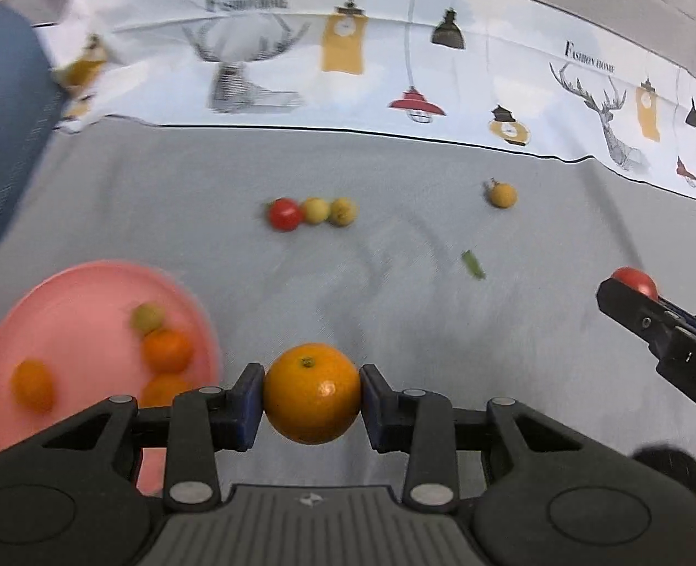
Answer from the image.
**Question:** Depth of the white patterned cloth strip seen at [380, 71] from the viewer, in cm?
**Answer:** The white patterned cloth strip seen at [380, 71] sits about 53.0 cm away.

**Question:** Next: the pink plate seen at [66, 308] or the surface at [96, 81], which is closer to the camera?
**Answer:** The pink plate seen at [66, 308], it seems.

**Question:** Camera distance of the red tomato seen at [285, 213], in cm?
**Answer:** Roughly 36.9 cm from the viewpoint.

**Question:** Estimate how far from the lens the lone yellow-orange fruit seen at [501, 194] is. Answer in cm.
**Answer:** It's roughly 43.3 cm from the lens.

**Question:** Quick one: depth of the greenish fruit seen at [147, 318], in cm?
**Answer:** 28.4 cm from the camera.

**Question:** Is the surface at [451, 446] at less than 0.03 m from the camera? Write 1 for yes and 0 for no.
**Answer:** 0

